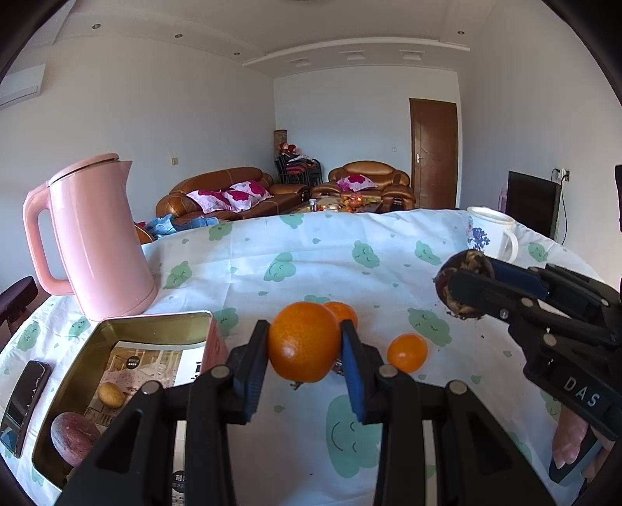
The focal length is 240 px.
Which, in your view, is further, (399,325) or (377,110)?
(377,110)

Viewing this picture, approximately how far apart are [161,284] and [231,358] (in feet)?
1.104

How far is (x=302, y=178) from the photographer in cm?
386.2

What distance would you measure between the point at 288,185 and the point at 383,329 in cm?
361.5

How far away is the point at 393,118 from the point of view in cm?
337.5

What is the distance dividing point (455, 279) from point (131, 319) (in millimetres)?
285

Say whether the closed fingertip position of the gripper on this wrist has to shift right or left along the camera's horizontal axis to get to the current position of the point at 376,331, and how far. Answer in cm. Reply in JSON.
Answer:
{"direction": "right", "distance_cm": 7.6}

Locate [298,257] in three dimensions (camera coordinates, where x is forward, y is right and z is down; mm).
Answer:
(390, -10, -15)

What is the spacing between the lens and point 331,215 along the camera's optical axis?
0.434 metres

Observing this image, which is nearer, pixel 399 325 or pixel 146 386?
pixel 146 386

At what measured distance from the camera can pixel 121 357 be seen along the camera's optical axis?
19.4cm

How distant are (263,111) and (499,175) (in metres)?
4.004

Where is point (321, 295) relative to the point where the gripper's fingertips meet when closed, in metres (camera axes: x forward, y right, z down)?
(0.174, 0.022, 0.003)

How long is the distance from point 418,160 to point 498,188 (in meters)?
1.752

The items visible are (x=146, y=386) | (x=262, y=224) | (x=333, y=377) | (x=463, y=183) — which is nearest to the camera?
(x=146, y=386)

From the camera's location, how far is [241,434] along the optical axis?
0.459 ft

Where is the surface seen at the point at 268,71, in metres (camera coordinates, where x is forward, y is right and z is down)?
(3.356, -0.691, -3.684)

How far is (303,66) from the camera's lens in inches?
126.41

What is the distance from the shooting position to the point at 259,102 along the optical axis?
139.86 inches

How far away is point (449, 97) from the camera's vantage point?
9.160 ft

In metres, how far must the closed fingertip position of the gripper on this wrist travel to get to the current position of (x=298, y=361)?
0.036

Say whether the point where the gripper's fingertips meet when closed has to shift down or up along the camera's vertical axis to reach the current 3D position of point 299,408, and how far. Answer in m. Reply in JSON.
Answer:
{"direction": "down", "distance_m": 0.076}

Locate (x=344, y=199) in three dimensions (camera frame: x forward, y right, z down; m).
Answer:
(2.157, 0.374, -0.632)

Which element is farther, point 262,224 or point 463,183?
point 463,183

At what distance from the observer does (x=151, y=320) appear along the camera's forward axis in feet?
0.668

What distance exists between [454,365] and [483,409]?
0.162m

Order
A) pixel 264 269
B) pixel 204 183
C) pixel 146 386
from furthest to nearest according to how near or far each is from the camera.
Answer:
pixel 204 183
pixel 264 269
pixel 146 386
